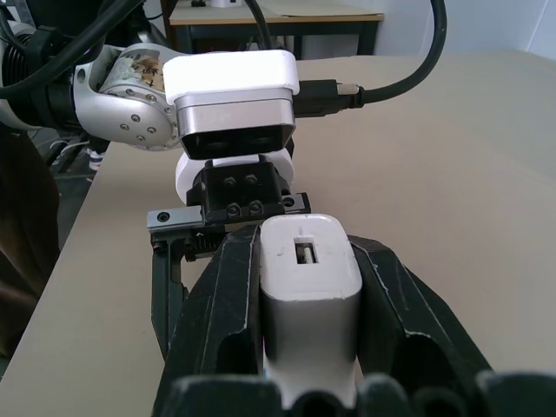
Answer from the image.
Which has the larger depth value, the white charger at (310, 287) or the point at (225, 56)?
The point at (225, 56).

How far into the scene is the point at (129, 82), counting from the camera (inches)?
8.1 inches.

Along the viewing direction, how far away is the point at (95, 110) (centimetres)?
21.4 centimetres.

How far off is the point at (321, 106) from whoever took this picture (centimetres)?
14.2 centimetres.

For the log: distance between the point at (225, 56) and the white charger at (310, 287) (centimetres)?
8.2 centimetres.

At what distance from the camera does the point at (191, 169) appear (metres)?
0.178 metres.

